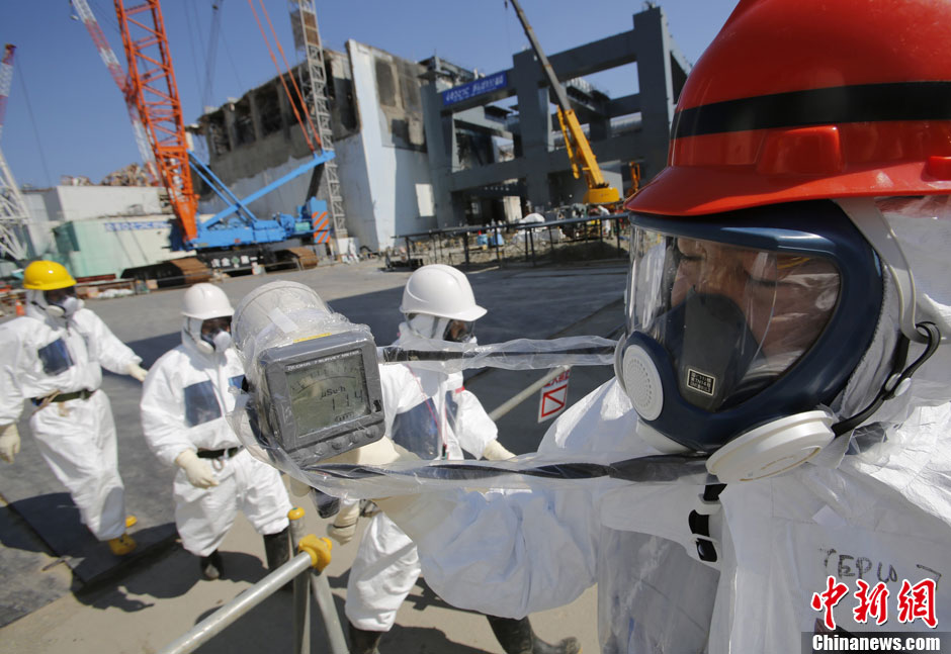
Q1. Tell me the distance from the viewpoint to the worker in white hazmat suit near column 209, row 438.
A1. approx. 300 centimeters

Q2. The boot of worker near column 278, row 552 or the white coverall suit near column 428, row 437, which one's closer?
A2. the white coverall suit

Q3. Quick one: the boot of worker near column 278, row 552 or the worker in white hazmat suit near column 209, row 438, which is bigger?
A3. the worker in white hazmat suit

